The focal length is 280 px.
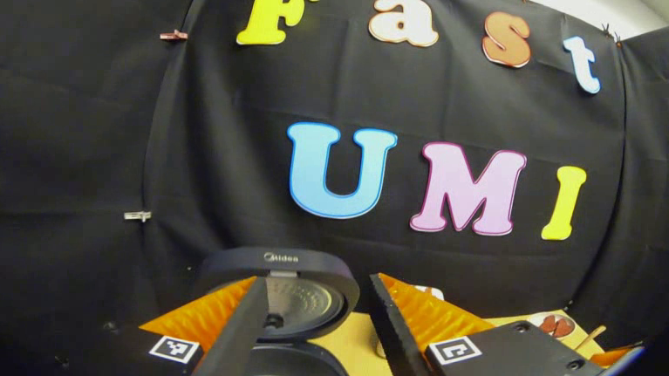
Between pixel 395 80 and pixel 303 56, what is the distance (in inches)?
12.52

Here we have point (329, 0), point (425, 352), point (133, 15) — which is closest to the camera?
point (425, 352)

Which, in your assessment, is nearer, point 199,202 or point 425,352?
point 425,352

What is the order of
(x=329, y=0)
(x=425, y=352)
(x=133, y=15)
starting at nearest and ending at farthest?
(x=425, y=352), (x=133, y=15), (x=329, y=0)

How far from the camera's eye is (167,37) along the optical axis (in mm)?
762

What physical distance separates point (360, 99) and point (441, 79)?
27.4cm

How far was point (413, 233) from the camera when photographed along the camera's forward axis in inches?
32.68

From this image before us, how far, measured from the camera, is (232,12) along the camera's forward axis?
842mm

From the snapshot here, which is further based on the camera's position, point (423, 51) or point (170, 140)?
point (170, 140)

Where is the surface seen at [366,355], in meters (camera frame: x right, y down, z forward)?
(0.083, 0.490, 0.593)

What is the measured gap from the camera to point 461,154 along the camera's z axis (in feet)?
2.59

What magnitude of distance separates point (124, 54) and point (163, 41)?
0.20 m

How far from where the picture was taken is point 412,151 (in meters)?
0.81

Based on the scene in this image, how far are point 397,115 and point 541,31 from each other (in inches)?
29.12

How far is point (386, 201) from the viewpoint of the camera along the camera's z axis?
32.70 inches

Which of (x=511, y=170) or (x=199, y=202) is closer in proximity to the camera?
(x=511, y=170)

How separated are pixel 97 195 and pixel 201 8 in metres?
0.93

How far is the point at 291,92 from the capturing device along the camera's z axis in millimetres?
838

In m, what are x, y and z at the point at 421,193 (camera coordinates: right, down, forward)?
(0.259, 0.022, 0.816)

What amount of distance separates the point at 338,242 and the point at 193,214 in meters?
0.50

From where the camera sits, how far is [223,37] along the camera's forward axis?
2.799 feet

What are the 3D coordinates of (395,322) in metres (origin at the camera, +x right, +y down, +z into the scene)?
(0.025, 0.063, 0.101)

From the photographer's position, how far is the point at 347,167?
835 mm
